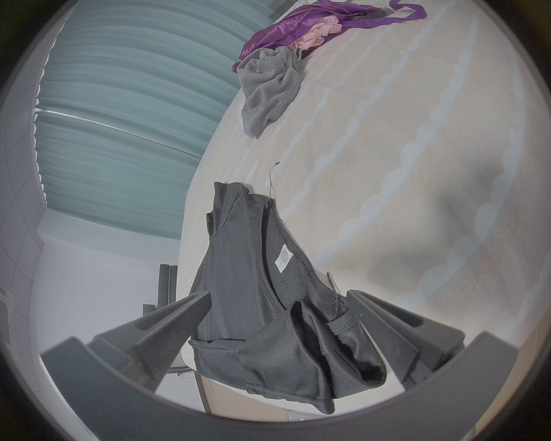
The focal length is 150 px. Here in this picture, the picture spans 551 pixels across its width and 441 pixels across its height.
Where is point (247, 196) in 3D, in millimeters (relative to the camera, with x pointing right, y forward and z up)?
(-51, 268, 45)

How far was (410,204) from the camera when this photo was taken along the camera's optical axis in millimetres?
90

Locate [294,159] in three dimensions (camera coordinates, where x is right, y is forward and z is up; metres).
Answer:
(0.029, 0.208, 0.089)

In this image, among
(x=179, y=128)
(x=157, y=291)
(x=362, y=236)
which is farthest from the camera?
(x=157, y=291)

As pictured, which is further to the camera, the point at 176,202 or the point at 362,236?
the point at 176,202

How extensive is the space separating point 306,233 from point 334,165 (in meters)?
0.083

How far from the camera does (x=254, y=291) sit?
206 millimetres

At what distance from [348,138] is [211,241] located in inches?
14.78

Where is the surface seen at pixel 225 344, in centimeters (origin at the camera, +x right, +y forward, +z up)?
(-9.2, 21.9, -23.0)

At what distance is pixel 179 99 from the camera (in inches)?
35.27

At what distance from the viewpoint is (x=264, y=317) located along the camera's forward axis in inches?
6.83

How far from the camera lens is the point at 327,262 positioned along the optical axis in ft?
0.451

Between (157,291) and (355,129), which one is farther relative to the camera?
(157,291)

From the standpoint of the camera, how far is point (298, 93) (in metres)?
0.242

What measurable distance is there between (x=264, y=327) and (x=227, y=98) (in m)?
1.521

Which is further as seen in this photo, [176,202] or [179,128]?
[176,202]

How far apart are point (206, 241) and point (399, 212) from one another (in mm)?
482

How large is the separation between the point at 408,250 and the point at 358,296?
0.056 meters

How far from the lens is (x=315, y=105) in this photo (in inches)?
7.75

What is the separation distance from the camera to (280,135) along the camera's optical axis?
9.97 inches

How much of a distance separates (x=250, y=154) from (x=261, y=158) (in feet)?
0.211

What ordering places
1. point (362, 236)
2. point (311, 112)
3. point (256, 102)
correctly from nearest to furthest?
1. point (362, 236)
2. point (311, 112)
3. point (256, 102)

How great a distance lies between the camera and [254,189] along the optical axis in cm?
27.7
